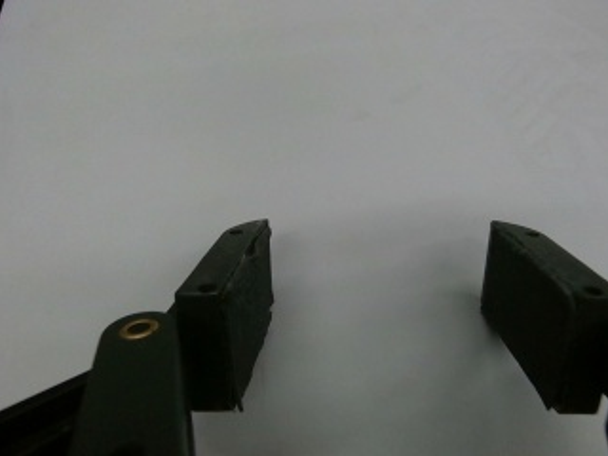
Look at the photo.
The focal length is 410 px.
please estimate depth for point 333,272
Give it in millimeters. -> around 123 millimeters
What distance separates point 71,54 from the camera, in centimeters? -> around 17.9 centimeters
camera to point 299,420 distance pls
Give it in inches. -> around 4.1 inches
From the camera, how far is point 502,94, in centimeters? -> around 14.6 centimeters
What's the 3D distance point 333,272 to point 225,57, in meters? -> around 0.104 meters
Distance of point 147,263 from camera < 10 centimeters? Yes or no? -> no
